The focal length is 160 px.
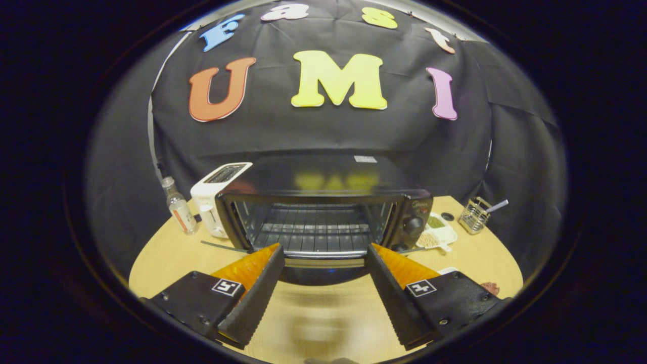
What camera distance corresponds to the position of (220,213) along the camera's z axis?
8.33 inches

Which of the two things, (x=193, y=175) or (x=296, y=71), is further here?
(x=193, y=175)

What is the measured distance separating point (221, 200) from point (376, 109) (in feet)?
1.855

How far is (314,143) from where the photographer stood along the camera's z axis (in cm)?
54.4

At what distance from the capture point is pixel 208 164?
0.506 metres

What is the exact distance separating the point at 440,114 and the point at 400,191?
1.923 feet

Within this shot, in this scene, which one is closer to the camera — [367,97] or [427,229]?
[427,229]

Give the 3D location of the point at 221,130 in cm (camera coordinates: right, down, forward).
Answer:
(-39.4, -22.9, 47.1)

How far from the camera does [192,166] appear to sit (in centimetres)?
48.9

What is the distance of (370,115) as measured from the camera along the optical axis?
20.39 inches

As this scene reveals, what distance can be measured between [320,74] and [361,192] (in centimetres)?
52.0

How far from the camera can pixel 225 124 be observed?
1.535ft

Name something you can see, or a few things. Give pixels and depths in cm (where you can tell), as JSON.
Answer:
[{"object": "toaster oven", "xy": [323, 212], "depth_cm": 41.1}, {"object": "desk", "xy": [167, 253]}]

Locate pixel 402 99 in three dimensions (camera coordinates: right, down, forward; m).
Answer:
(0.283, -0.372, 0.492)

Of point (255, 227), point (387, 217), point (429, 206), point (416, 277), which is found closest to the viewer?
point (416, 277)

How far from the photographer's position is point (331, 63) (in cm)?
42.8

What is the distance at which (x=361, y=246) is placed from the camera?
290 millimetres

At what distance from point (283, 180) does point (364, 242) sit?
20.9cm
